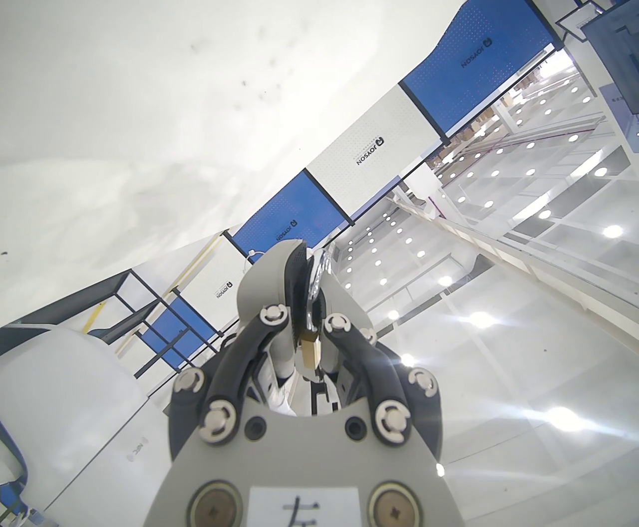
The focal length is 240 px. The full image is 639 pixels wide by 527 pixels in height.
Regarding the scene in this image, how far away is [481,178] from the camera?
9566mm

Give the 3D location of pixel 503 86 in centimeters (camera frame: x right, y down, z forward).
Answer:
(212.4, -196.6, 241.0)

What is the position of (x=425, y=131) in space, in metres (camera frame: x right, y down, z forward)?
(1.353, -1.582, 2.741)

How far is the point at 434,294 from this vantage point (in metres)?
8.48

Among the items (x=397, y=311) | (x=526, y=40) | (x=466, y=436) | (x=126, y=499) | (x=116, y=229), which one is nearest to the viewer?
(x=116, y=229)

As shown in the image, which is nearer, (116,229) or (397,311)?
(116,229)

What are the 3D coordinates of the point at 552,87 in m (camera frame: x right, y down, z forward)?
(9.083, -6.686, 7.883)

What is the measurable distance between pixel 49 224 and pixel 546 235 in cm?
959.3

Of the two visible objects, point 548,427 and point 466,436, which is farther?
point 466,436

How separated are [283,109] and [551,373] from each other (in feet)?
26.12

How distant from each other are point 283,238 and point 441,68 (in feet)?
9.08

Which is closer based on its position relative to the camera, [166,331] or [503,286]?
[166,331]

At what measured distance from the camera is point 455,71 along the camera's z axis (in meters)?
2.48

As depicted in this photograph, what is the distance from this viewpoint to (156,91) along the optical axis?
0.379ft

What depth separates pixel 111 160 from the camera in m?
0.14

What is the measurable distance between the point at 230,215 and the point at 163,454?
1.479 ft

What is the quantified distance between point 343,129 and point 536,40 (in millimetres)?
3545

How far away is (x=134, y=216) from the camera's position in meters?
0.21

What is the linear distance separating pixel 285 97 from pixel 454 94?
336.0cm

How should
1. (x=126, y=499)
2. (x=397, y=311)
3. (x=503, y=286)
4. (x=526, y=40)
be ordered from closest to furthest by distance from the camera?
1. (x=126, y=499)
2. (x=526, y=40)
3. (x=503, y=286)
4. (x=397, y=311)

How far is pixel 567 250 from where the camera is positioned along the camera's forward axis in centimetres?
592.7

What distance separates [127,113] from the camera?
115 mm

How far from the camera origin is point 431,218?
32.031ft
